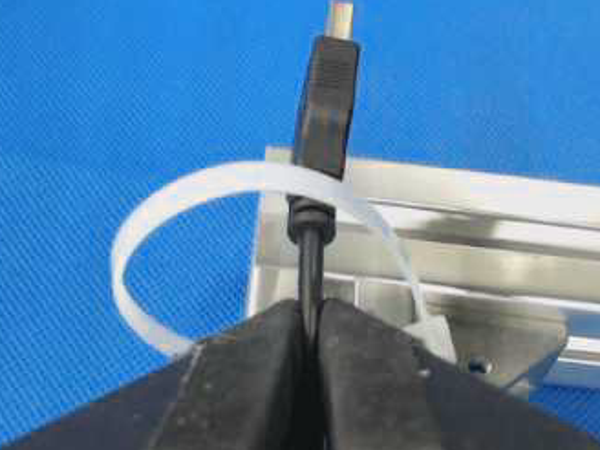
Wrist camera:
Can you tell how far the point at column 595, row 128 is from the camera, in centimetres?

about 28.2cm

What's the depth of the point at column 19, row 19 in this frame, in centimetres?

about 28.4cm

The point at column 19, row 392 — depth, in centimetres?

about 22.3cm

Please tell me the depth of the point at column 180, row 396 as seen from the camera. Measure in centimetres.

about 11.1cm

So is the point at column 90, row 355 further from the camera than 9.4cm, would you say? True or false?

true

